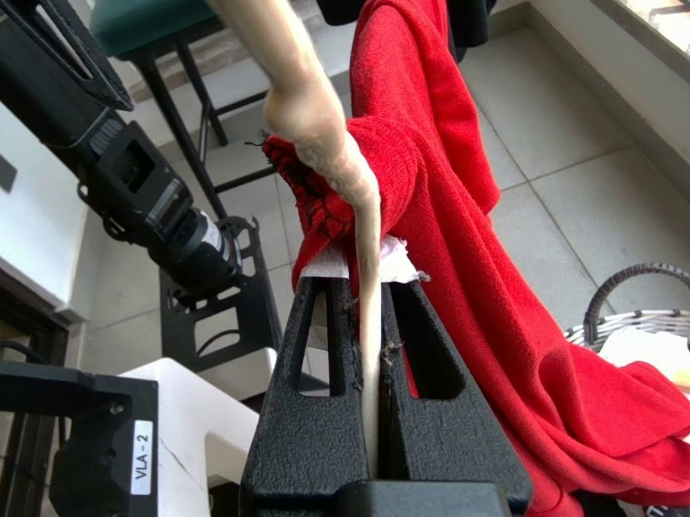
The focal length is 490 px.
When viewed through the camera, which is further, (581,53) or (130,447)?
(581,53)

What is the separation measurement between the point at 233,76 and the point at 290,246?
0.613 m

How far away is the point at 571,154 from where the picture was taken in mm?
1214

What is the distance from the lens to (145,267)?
1.475 metres

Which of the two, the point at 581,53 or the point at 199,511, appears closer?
the point at 199,511

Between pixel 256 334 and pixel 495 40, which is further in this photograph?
pixel 495 40

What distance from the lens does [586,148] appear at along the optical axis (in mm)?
1212

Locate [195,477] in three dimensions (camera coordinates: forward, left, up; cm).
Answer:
(29.5, 9.2, -13.5)

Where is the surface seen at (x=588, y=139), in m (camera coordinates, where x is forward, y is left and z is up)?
(1.225, -0.587, 0.288)

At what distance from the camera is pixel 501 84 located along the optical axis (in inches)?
56.13

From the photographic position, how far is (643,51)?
1.036 m

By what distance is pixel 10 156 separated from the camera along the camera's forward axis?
1.316m

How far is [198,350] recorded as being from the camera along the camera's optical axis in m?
0.619

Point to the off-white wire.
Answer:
(368, 293)

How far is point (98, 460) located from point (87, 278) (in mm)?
1369

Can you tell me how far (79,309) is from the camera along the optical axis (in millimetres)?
1383

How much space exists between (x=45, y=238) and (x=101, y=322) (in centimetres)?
28.5

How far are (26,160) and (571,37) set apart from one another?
1.546 metres
